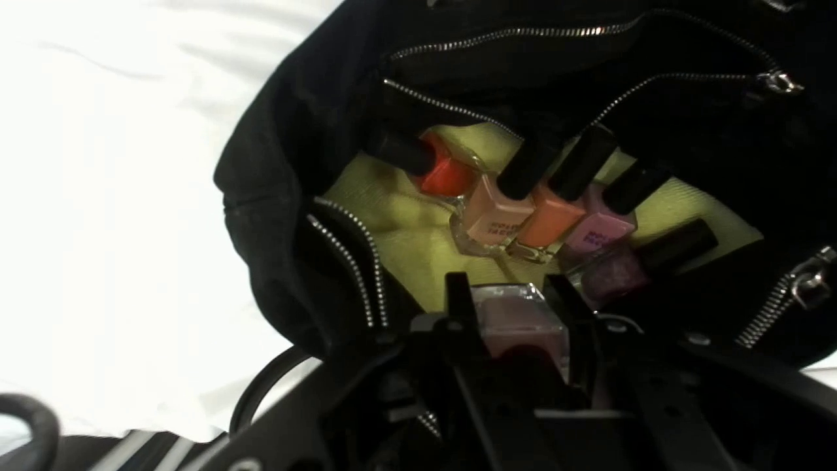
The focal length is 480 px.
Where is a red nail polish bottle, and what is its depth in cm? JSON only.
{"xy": [440, 164], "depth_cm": 24.4}
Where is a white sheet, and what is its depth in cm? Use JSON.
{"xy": [138, 337], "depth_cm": 37.9}
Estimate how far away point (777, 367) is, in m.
0.110
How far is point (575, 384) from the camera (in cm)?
13.8
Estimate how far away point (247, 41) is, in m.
0.288
